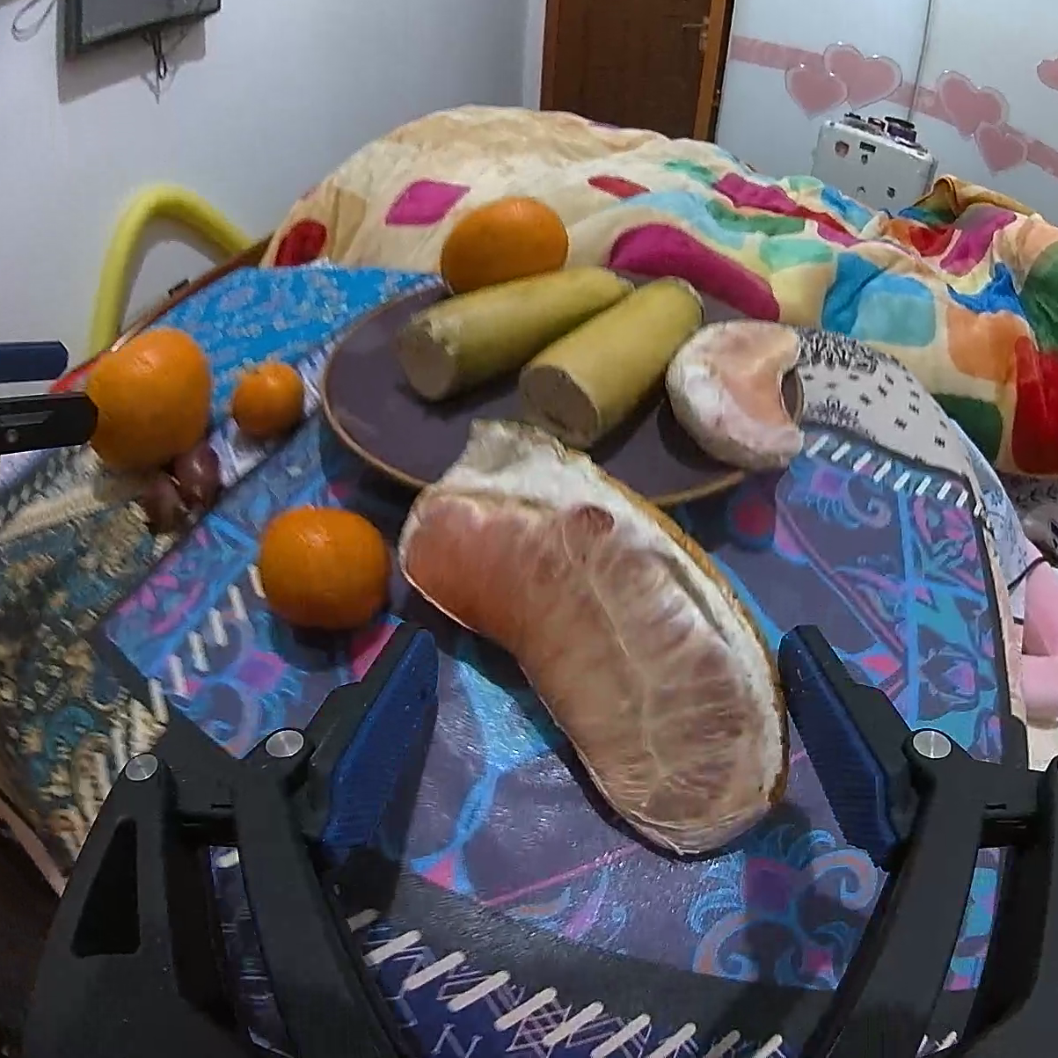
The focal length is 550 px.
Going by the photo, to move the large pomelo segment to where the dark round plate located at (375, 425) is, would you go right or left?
Left

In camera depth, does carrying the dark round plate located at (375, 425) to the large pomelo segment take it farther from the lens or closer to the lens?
Closer

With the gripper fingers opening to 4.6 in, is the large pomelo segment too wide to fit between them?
No

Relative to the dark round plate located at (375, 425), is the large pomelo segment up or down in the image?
Down

